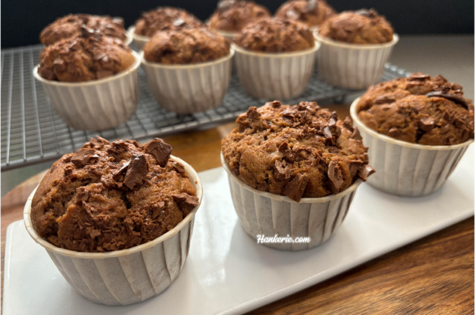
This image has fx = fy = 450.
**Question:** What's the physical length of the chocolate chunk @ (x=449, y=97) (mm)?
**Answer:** 21 millimetres

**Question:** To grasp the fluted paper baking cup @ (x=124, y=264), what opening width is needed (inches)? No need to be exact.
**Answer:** 2 inches

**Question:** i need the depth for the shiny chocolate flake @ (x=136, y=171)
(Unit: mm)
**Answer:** 168 millimetres

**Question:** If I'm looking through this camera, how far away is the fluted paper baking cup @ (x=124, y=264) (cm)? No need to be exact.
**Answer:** 16 centimetres

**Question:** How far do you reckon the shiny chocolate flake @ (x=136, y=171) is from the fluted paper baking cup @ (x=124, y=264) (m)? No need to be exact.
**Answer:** 0.03 metres

